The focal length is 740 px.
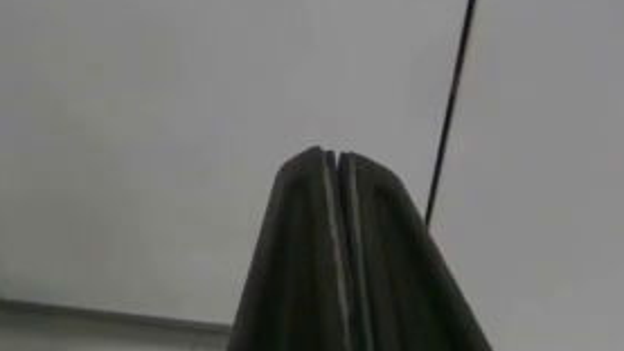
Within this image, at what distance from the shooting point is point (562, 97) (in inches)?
17.57

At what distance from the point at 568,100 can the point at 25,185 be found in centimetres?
39.6

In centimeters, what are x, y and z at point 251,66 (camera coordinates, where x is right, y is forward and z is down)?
(-3.8, 44.6, -6.6)

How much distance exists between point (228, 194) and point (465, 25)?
22.0 cm

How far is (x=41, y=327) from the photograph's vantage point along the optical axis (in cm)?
79.9

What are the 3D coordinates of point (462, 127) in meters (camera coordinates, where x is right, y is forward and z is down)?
(0.095, 0.473, -0.030)

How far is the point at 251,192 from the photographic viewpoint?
541mm

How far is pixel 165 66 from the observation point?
45.1cm

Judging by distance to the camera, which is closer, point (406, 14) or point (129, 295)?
point (406, 14)

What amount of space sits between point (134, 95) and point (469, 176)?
232 mm

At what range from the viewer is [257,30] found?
424mm

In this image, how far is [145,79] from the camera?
463 millimetres

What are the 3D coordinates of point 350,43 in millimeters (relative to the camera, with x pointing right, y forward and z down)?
(21, 428, -76)

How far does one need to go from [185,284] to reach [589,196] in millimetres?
345

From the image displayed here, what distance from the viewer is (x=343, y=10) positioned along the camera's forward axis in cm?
41.0

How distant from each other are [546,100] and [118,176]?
303mm

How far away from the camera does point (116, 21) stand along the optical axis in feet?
1.403

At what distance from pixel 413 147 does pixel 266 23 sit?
0.135 m

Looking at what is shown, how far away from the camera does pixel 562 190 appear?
1.677 ft
